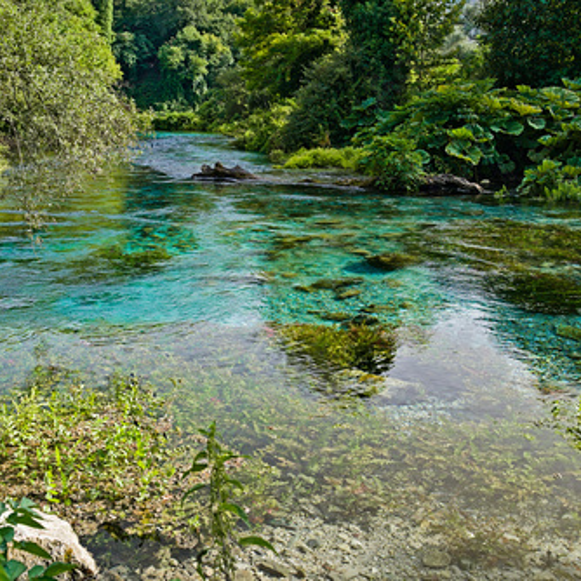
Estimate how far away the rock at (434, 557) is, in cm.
276.2
